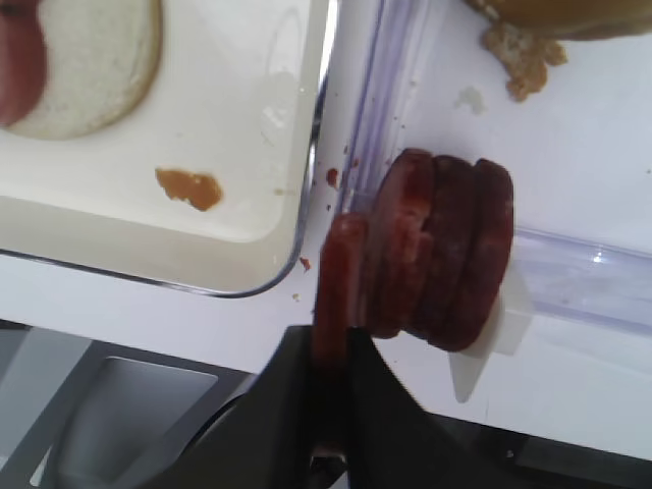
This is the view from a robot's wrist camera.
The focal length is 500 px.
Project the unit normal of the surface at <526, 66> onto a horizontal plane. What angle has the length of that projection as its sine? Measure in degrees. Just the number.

6

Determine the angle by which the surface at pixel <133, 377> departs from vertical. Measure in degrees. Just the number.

18

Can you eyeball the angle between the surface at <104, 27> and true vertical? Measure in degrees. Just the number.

86

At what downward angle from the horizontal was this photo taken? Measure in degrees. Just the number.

60

